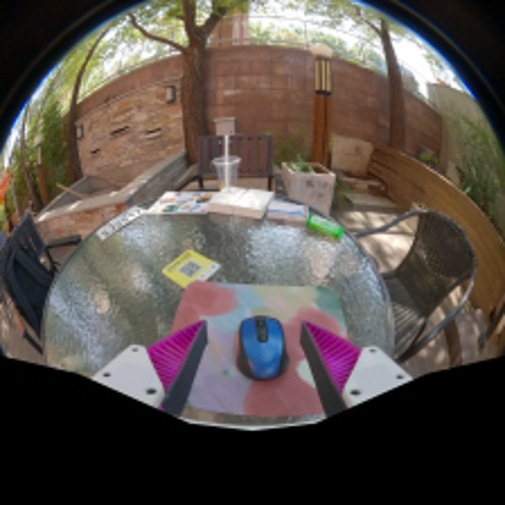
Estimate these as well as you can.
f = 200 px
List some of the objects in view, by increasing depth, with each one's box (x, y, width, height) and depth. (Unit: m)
1. colorful mouse pad: [171, 282, 176, 135], 0.196 m
2. blue computer mouse: [237, 316, 52, 63], 0.202 m
3. yellow QR code card: [162, 250, 57, 39], 0.361 m
4. green plastic package: [307, 214, 36, 25], 0.455 m
5. white book: [232, 189, 41, 30], 0.509 m
6. white book: [207, 187, 41, 27], 0.517 m
7. clear plastic cup: [212, 156, 29, 33], 0.558 m
8. white planter box: [282, 162, 54, 54], 1.659 m

